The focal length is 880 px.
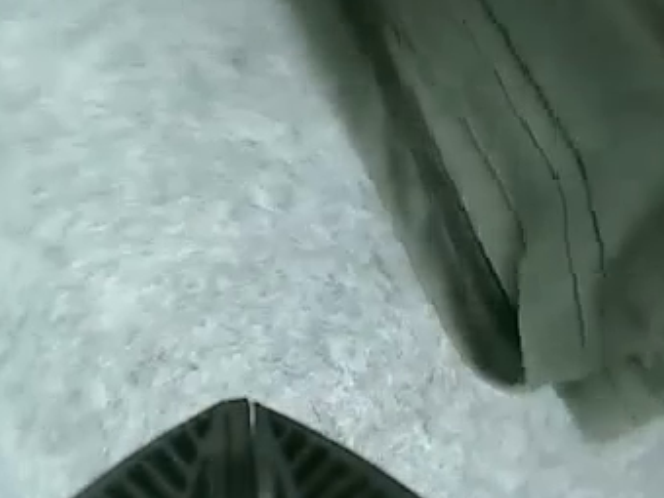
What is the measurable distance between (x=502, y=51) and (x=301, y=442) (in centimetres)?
12.0

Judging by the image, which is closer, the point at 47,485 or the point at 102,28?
the point at 102,28

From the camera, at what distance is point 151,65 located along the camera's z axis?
0.217 m

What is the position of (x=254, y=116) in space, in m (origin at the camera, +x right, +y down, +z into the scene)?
(-0.019, -0.033, 0.217)

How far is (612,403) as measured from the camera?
20.0 cm

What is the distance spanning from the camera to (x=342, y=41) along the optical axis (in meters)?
0.209

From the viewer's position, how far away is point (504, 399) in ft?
0.735

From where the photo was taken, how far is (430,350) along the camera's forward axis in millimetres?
223

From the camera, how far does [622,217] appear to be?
19.7cm

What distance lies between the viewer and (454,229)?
0.215 m

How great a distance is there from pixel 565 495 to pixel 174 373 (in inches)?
4.18

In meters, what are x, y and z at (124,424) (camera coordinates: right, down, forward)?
(-0.057, 0.048, 0.237)

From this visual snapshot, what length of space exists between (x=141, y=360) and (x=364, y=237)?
0.226 feet

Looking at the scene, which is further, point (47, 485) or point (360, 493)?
point (47, 485)

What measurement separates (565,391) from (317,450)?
0.099 m

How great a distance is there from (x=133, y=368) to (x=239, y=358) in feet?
0.096

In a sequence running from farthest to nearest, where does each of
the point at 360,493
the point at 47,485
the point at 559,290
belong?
the point at 47,485
the point at 559,290
the point at 360,493

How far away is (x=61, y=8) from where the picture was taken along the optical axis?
0.712 feet

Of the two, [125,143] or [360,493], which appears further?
[125,143]

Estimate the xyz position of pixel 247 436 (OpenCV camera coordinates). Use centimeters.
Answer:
(-1.2, 2.6, 12.3)

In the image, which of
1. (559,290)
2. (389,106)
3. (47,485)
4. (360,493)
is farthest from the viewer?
(47,485)

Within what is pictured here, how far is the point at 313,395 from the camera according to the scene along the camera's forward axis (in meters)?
0.229
